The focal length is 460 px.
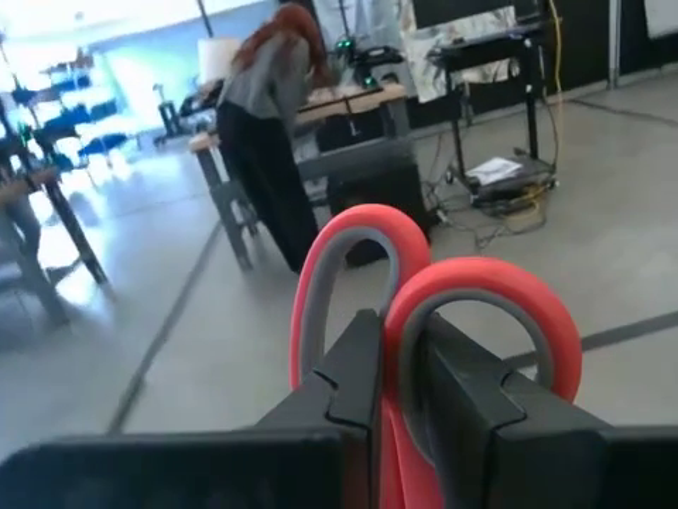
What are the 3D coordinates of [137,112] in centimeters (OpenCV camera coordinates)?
(-194.9, -138.0, 457.9)

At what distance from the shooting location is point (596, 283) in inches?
77.85

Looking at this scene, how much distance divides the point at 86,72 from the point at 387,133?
312.5cm

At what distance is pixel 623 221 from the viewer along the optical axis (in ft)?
7.758

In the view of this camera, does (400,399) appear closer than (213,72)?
Yes

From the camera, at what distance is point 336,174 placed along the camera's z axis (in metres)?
2.620

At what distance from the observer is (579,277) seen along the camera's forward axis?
6.746 feet

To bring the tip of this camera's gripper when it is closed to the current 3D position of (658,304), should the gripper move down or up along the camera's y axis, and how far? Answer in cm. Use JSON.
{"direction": "down", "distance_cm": 18.0}

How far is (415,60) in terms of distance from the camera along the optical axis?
3.008 m

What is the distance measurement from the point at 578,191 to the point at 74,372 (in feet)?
10.205

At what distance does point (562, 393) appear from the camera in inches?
3.20

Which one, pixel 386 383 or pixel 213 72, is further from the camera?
pixel 213 72

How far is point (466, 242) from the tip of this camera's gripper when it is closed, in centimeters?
261.7

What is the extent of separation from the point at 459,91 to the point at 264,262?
6.253ft

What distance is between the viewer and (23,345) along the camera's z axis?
3.049 meters

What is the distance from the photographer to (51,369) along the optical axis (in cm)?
265.6

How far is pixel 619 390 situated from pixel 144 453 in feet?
5.725

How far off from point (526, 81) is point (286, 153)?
1.813 m

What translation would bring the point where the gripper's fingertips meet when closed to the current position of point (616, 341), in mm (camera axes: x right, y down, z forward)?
(1012, 304, 1539)

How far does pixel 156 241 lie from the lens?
4.167 m

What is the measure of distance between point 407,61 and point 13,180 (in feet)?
8.222

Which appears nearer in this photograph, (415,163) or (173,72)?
(415,163)

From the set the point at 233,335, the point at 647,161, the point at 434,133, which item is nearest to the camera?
the point at 233,335

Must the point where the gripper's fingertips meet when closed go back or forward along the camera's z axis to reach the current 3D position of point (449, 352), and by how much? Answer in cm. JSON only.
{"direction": "back", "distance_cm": 2.6}

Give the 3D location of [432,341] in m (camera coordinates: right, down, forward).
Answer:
(0.018, 0.017, 0.088)

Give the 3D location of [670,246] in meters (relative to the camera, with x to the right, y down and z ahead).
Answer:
(1.552, -0.037, 2.062)

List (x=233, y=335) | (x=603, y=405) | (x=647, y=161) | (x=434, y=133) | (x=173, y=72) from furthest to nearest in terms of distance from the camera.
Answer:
(x=173, y=72)
(x=434, y=133)
(x=647, y=161)
(x=233, y=335)
(x=603, y=405)
